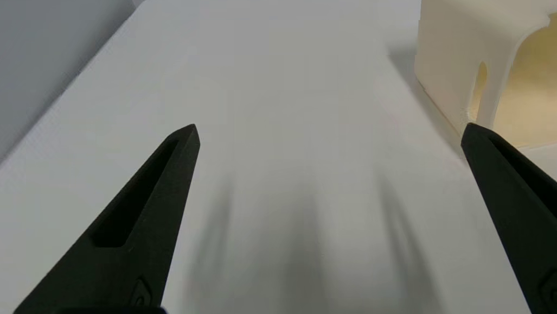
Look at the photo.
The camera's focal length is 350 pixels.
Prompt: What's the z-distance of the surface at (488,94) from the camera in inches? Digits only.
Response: 7.5

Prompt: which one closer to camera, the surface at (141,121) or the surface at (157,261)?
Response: surface at (157,261)

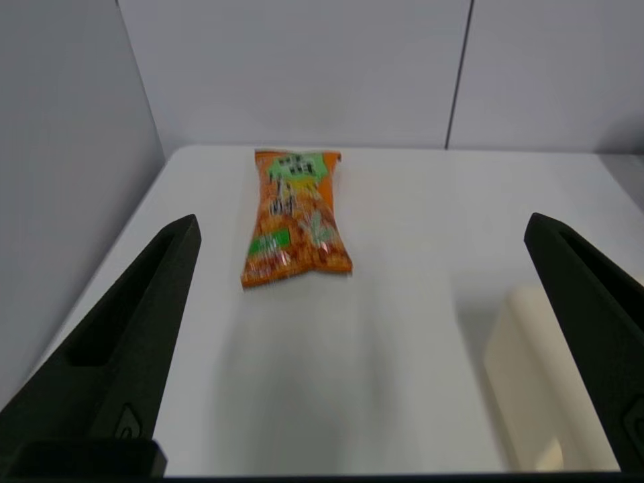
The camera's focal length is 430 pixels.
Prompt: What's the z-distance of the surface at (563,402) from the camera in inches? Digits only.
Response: 8.7

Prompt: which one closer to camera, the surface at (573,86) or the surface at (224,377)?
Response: surface at (224,377)

